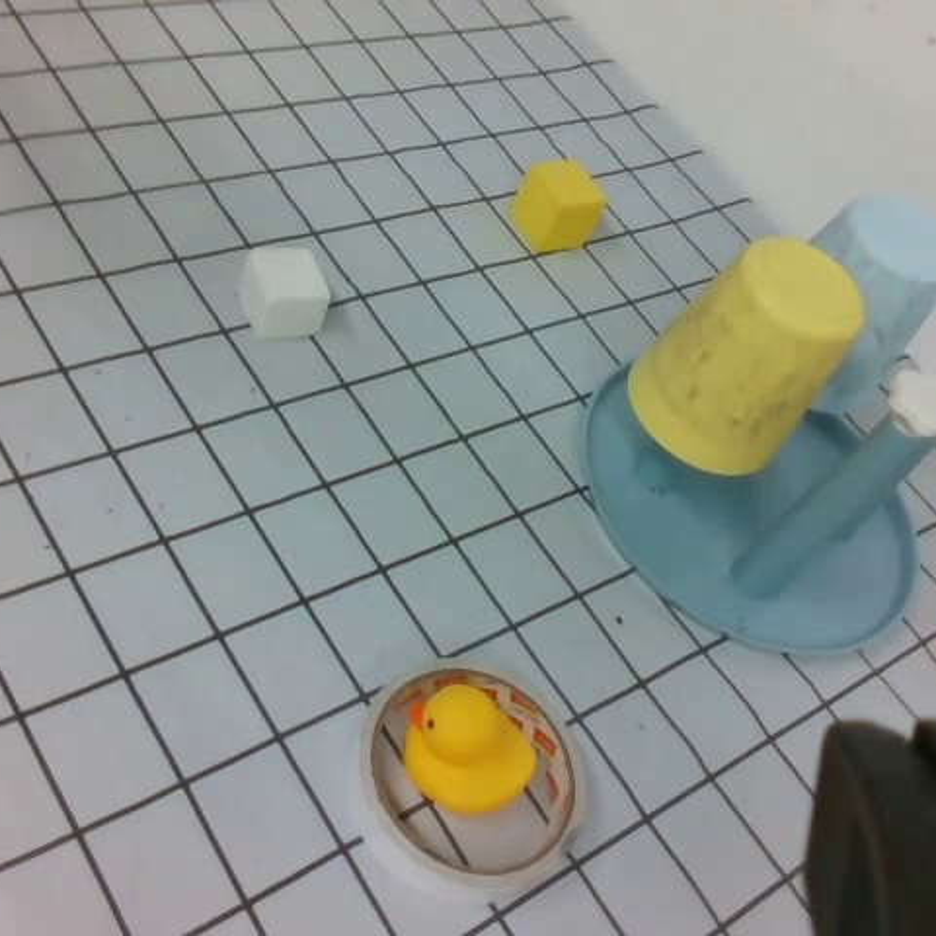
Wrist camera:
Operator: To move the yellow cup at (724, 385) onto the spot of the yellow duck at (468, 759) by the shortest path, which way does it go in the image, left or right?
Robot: left
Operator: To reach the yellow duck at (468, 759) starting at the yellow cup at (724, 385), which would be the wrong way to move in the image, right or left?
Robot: right
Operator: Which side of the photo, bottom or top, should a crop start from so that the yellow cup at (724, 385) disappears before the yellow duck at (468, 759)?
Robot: top
